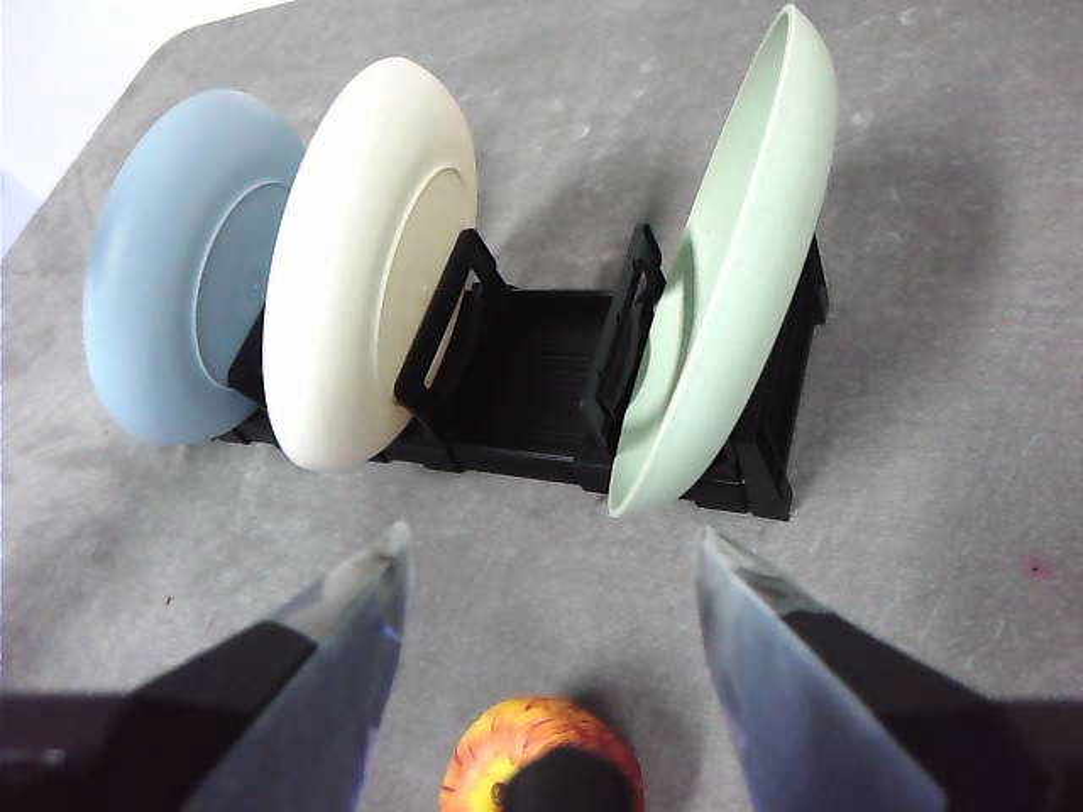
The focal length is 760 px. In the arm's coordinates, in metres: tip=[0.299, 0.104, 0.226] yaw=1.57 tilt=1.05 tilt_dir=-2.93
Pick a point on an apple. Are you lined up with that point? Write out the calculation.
Apple: at (520, 728)
Where the gripper would land if lowered straight down: (745, 783)
Error right in the image ~ -0.068 m
Error up in the image ~ 0.012 m
Image right, in the arm's axes = (cos(yaw), sin(yaw)) = (cos(1.57), sin(1.57)) = (0.001, 1.000)
Image up, in the arm's axes = (-sin(yaw), cos(yaw)) = (-1.000, 0.001)
Move = error right * image right + error up * image up = -0.068 * (0.001, 1.000) + 0.012 * (-1.000, 0.001) = (-0.012, -0.068) m
Target = tip + move = (0.299, 0.104) + (-0.012, -0.068) = (0.287, 0.036) m
Distance to move = sqrt((-0.012)**2 + (-0.068)**2) = 0.069 m
Lined up (within 0.02 m)? 0.069 >= 0.02, so no
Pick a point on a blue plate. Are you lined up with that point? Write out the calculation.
Blue plate: at (178, 269)
Where the gripper would land if lowered straight down: (745, 783)
Error right in the image ~ -0.221 m
Error up in the image ~ 0.218 m
Image right, in the arm's axes = (cos(yaw), sin(yaw)) = (cos(1.57), sin(1.57)) = (0.001, 1.000)
Image up, in the arm's axes = (-sin(yaw), cos(yaw)) = (-1.000, 0.001)
Move = error right * image right + error up * image up = -0.221 * (0.001, 1.000) + 0.218 * (-1.000, 0.001) = (-0.218, -0.221) m
Target = tip + move = (0.299, 0.104) + (-0.218, -0.221) = (0.081, -0.117) m
Distance to move = sqrt((-0.218)**2 + (-0.221)**2) = 0.310 m
Lined up (within 0.02 m)? 0.310 >= 0.02, so no
